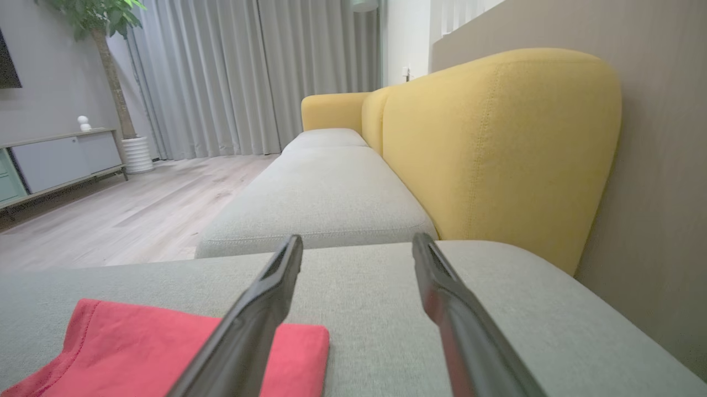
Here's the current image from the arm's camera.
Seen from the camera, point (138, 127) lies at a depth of 312.5 centimetres.
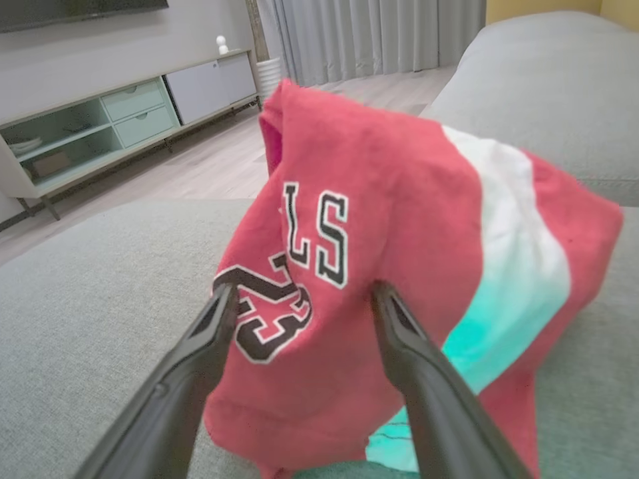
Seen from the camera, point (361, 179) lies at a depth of 9.8 centimetres.
